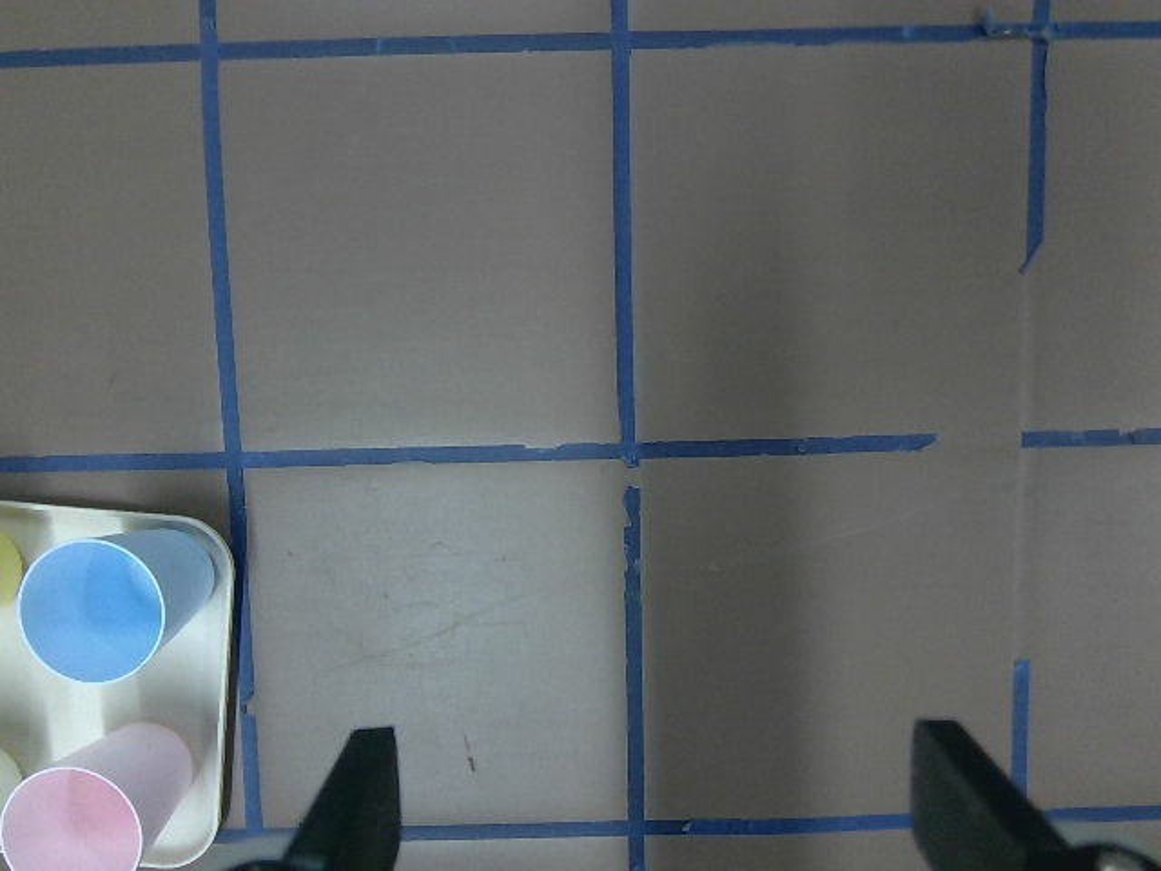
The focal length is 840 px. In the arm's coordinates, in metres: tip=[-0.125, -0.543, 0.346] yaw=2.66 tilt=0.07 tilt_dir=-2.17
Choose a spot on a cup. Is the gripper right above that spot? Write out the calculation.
Cup: at (106, 599)
Spot straight below the gripper: (606, 509)
Gap right in the picture ~ -0.290 m
Gap up in the picture ~ -0.042 m
Picture right, in the arm's axes = (cos(yaw), sin(yaw)) = (cos(2.66), sin(2.66)) = (-0.886, 0.463)
Picture up, in the arm's axes = (-sin(yaw), cos(yaw)) = (-0.463, -0.886)
Move = gap right * picture right + gap up * picture up = -0.290 * (-0.886, 0.463) + (-0.042) * (-0.463, -0.886) = (0.276, -0.097) m
Goal = tip + move = (-0.125, -0.543) + (0.276, -0.097) = (0.151, -0.640) m
Distance to move = sqrt(0.276**2 + (-0.097)**2) = 0.293 m
Lined up (within 0.02 m)? 0.293 >= 0.02, so no
